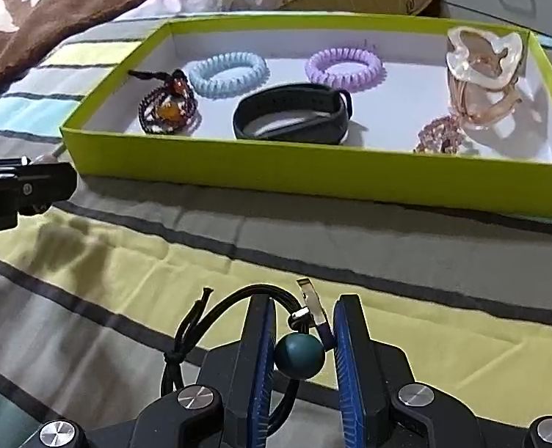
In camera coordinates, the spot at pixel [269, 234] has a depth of twenty-one centimetres.
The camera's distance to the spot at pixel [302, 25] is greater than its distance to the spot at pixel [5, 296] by ten centimetres.
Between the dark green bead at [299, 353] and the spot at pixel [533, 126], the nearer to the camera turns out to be the dark green bead at [299, 353].
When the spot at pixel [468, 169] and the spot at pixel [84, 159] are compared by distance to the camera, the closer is the spot at pixel [468, 169].
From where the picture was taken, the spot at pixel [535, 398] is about thirteen centimetres away.
